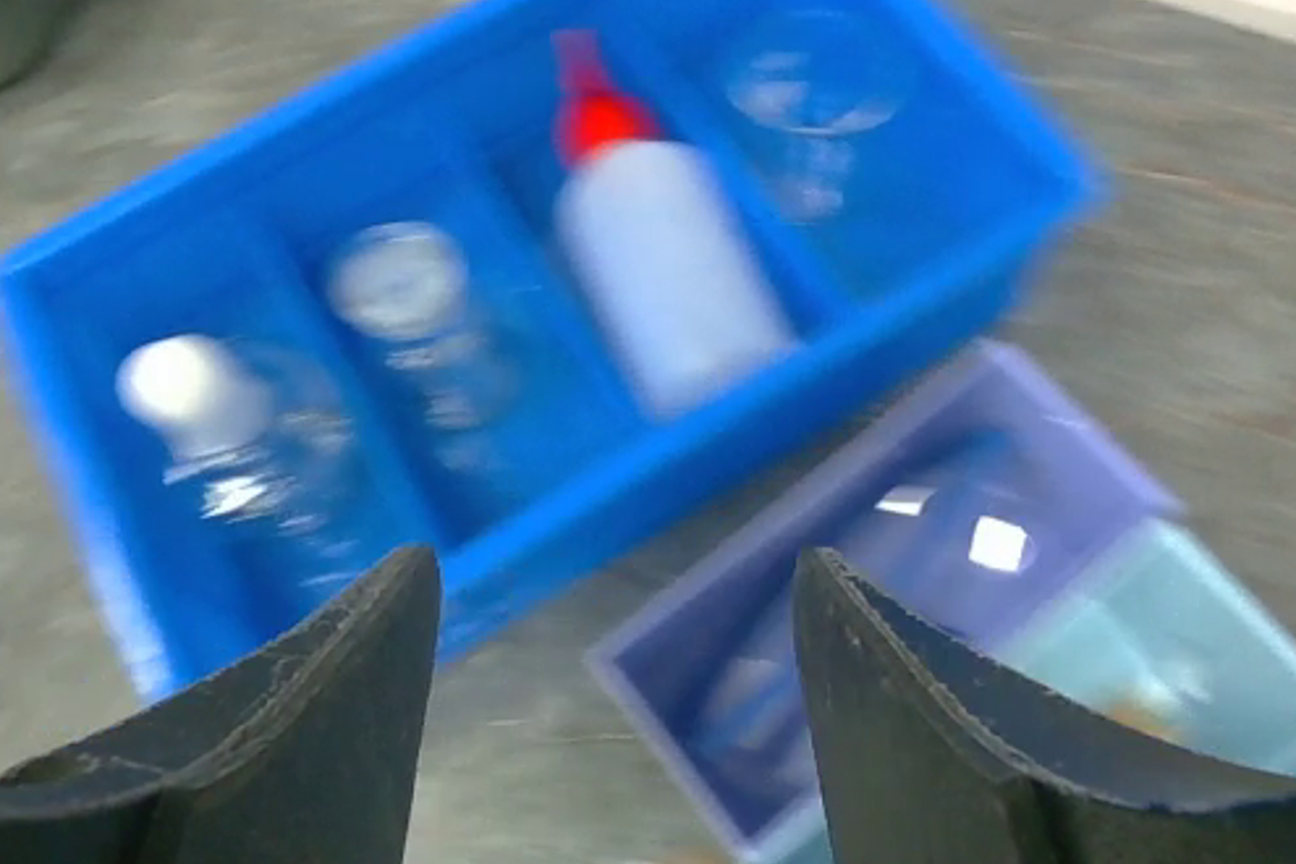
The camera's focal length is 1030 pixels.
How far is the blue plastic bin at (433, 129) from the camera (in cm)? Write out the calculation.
Physical size ≈ 20.6 cm
Opposite edges: (403, 40), (666, 523)
Size in pixels = √((666 - 403)² + (523 - 40)²) = 550 px
Depth = focal length × physical size / size in pixels = 1030 × 20.6 / 550 = 38.6 cm
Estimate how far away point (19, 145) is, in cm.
49.1
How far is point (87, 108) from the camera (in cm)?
49.6
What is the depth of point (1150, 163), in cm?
43.8
